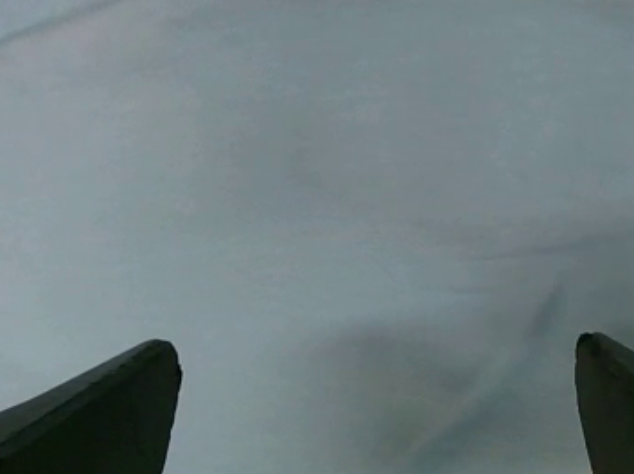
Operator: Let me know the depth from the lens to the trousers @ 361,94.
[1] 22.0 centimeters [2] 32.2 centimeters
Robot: [1]
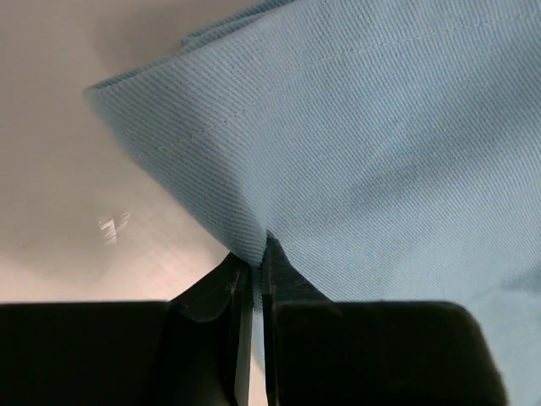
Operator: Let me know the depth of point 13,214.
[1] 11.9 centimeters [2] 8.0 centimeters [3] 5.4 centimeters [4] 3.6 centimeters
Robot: [1]
